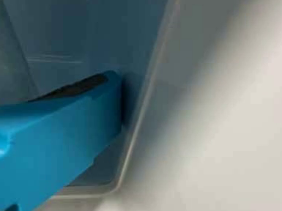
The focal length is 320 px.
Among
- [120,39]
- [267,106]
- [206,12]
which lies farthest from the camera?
[120,39]

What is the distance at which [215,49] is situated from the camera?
95 millimetres

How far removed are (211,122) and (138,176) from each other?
58mm

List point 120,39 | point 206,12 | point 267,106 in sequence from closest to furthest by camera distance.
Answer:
point 267,106, point 206,12, point 120,39

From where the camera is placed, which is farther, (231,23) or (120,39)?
(120,39)

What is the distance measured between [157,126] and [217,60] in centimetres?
4.1

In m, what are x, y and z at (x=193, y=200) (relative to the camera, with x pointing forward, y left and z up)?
(0.101, -0.017, -0.030)

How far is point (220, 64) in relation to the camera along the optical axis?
9.2 cm

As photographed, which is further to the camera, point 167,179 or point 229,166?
point 167,179

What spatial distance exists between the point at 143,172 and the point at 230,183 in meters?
0.055

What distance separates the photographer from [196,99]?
4.03 inches

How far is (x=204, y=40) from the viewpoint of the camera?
0.327 ft

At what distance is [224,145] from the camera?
8.9 centimetres

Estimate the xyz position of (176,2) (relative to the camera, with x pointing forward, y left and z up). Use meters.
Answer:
(0.117, -0.012, 0.035)

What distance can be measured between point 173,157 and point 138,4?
7.0 centimetres

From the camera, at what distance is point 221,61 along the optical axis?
0.092 meters

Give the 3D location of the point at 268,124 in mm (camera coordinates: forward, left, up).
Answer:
(76, -28, -4)

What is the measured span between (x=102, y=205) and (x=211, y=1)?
0.384ft

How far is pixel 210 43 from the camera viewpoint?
9.7 cm

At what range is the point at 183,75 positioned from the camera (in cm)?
11.0

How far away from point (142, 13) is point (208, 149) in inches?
2.77

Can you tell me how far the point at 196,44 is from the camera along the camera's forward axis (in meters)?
0.104
